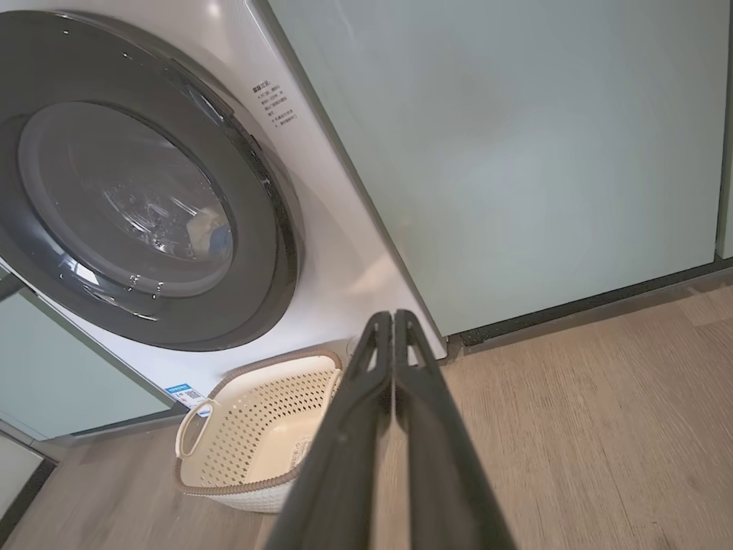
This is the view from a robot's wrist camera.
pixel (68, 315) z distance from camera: 0.674m
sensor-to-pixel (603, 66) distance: 0.357m
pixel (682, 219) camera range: 0.451m
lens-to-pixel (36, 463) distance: 1.110m
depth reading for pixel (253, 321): 0.575m
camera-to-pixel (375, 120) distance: 0.410m
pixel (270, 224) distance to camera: 0.462m
